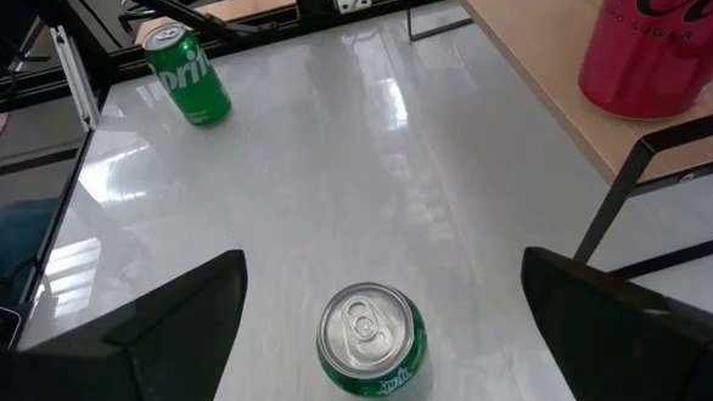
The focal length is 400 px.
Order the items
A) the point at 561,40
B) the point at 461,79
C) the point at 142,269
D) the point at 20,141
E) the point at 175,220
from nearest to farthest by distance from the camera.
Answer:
the point at 561,40 → the point at 142,269 → the point at 175,220 → the point at 461,79 → the point at 20,141

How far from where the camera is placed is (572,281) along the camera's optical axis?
8.7 cm

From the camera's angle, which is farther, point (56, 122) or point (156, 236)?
point (56, 122)

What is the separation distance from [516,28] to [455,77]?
0.678 feet

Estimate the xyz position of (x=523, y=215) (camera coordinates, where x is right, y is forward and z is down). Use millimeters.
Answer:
(162, 384, 15)

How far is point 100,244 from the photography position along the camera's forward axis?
0.454m

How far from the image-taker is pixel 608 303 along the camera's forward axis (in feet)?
0.251

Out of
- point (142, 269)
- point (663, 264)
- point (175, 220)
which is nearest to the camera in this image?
point (663, 264)

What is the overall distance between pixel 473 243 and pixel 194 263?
0.289 meters

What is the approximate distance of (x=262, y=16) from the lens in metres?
0.670

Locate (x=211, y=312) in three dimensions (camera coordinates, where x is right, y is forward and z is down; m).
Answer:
(-0.031, 0.083, 0.024)

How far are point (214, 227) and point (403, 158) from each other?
0.228 metres

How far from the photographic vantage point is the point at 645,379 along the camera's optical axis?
6.9 cm

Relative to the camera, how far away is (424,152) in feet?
1.485

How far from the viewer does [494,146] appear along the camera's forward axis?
0.441m

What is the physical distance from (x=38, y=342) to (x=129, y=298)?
10.0 centimetres

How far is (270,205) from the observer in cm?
44.5

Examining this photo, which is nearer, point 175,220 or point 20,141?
point 175,220

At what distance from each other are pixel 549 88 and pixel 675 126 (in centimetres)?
9.0

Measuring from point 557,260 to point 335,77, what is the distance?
0.514 metres

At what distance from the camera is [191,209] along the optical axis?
0.462 m

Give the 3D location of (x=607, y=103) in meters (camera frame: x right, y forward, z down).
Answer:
(0.153, 0.242, -0.059)

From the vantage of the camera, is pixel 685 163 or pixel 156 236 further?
pixel 156 236
